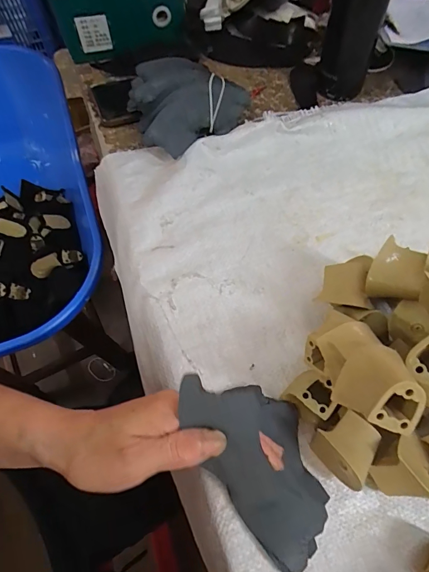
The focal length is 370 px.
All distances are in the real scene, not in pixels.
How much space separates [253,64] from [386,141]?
0.798 ft

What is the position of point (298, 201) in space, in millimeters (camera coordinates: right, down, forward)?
(96, -95, 419)

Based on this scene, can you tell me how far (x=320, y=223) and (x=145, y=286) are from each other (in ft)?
0.652

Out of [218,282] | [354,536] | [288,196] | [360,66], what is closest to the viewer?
[354,536]

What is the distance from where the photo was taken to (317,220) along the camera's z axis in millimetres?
407

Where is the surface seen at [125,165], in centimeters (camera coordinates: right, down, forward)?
(-10.3, -14.0, 44.0)

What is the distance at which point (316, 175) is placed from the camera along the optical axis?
441mm

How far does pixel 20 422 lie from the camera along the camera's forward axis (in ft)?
0.805

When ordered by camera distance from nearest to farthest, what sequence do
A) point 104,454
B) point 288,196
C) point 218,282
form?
point 104,454 → point 218,282 → point 288,196

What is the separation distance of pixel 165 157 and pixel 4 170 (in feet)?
1.730

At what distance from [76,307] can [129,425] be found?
0.276 metres

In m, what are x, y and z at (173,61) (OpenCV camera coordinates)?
(-0.047, -0.264, 0.443)

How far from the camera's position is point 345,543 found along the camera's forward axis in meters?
0.266

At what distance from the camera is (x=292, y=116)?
48.3cm

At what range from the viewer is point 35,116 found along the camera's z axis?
737 millimetres

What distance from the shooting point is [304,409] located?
311 millimetres

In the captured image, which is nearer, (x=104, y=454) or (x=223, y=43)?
(x=104, y=454)

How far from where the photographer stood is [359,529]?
0.270 meters

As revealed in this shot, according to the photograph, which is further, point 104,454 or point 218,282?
point 218,282

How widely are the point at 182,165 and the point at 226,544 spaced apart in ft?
1.200

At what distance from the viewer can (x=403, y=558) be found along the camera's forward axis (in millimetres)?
260

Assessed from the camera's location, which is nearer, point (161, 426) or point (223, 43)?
point (161, 426)

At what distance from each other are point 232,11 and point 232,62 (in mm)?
82
